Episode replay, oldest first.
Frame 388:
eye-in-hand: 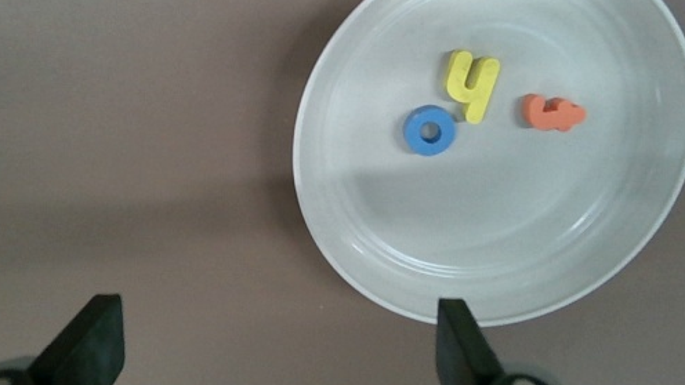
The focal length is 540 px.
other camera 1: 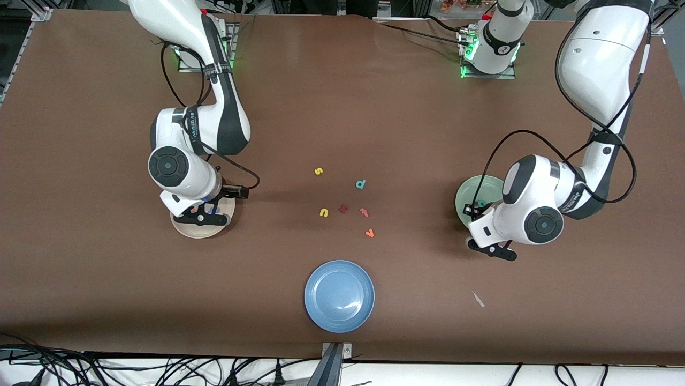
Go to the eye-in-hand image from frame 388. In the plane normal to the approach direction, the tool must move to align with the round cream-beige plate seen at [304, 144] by 0.00m right and 0.04m up.
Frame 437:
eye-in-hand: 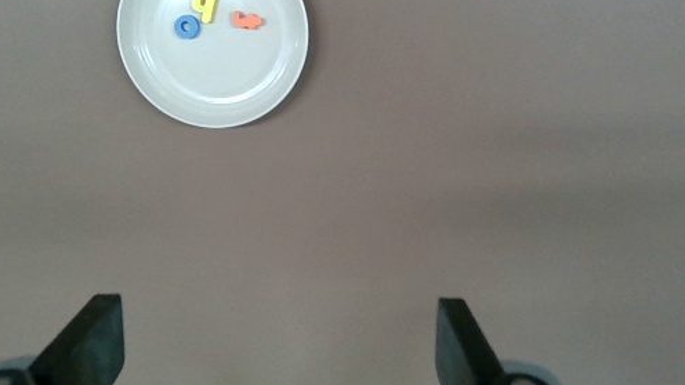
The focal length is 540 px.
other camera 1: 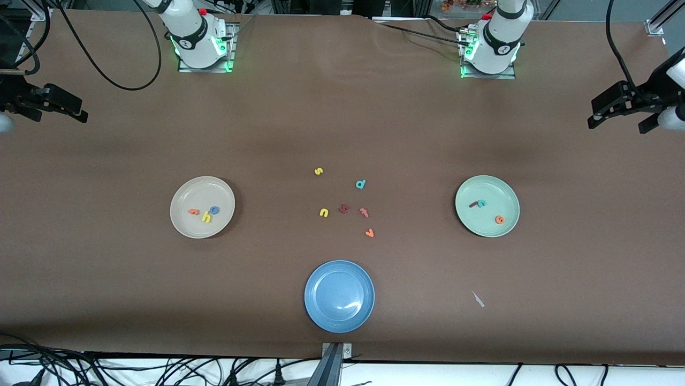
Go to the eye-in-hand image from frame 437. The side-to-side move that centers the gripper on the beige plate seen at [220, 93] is 0.09m left.
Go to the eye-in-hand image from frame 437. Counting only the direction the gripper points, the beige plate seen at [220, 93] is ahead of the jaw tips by 0.43m.
